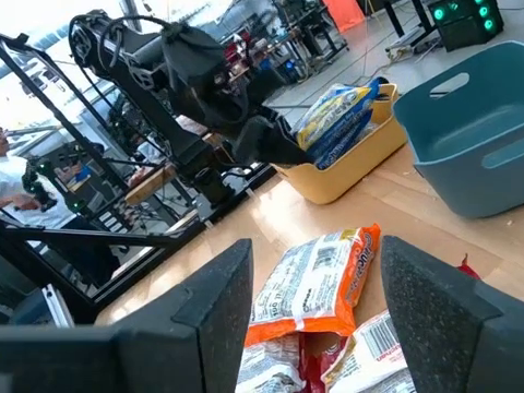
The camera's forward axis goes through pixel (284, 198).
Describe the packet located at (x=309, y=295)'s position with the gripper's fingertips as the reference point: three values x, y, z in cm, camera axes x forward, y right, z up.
(19.1, 1.2, -6.6)
